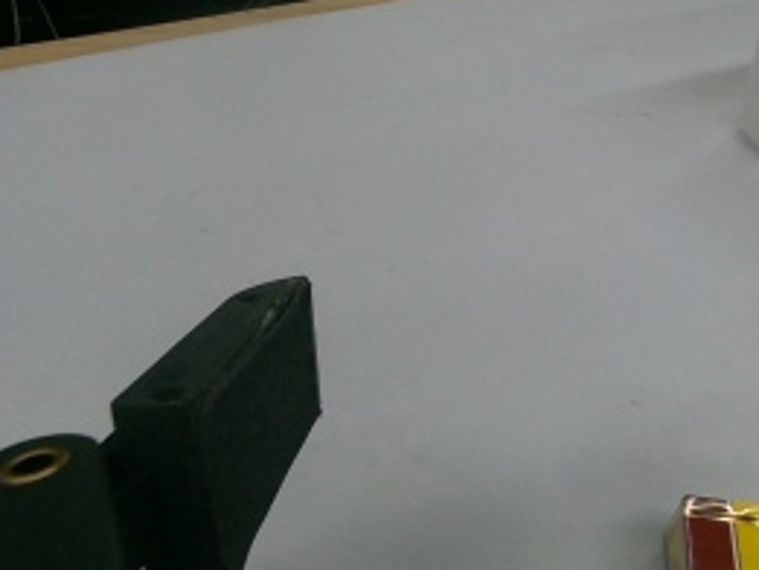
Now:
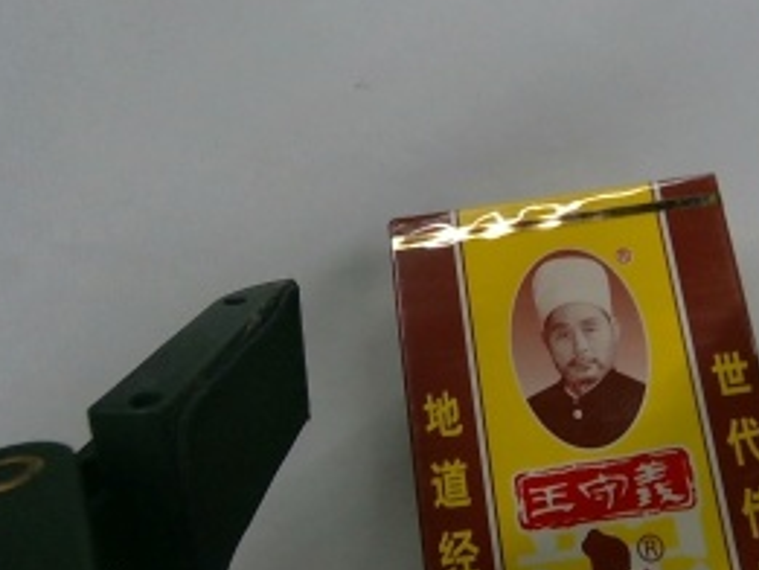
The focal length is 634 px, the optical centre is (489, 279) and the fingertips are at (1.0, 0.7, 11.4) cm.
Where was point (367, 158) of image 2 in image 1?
[635, 451]
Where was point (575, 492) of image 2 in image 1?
out of view
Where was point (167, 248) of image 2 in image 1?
[483, 475]
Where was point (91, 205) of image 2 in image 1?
[435, 430]
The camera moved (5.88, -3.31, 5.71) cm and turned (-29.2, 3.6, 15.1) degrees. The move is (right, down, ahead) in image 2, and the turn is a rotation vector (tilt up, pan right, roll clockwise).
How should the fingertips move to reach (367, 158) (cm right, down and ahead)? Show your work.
In image 1: (635, 451)
Lens distortion: small
With the camera's turn undone = (635, 451) rotated by (29.2, -3.6, -15.1) degrees = (591, 85)
Shift in x = 591 - 367 = 224 px
Pixels from centre = 591 - 489 = 102 px
Depth = (focal length · move right - pixels from centre · move ahead) / shift = (634 · 5.88 - 102 · 5.71) / 224 = (3727.92 - 582.42) / 224 = 3145.5 / 224 = 14.0 cm
Right of the camera = (x - centre x) · depth / focal length = (367 - 489) · 14.0 / 634 = -2.7 cm
Down from the camera = (y - centre y) · depth / focal length = (158 - 279) · 14.0 / 634 = -2.7 cm
Offset = (right, down, depth) - fingertips = (-2.7, -2.7, 14.0) - (1.0, 0.7, 11.4) = (-3.7, -3.4, 2.6) cm
Between the fingers? no
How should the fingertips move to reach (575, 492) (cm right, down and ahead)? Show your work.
In image 1: out of view, so can't triangulate
Depth ≈ 9.8 cm
Right of the camera = (x - centre x) · depth / focal length = (575 - 489) · 9.8 / 634 = 1.3 cm
Down from the camera = (y - centre y) · depth / focal length = (492 - 279) · 9.8 / 634 = 3.3 cm
Offset = (right, down, depth) - fingertips = (1.3, 3.3, 9.8) - (1.0, 0.7, 11.4) = (0.3, 2.6, -1.6) cm
Between the fingers? no
